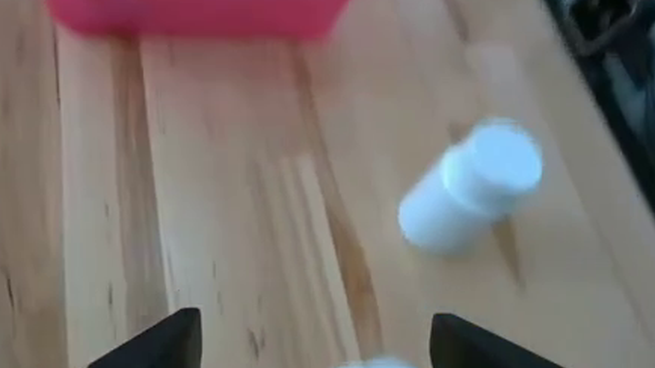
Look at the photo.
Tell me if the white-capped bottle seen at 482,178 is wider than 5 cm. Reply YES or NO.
NO
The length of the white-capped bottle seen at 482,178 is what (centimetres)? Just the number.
7.7
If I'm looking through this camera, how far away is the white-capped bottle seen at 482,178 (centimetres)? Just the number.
21.4
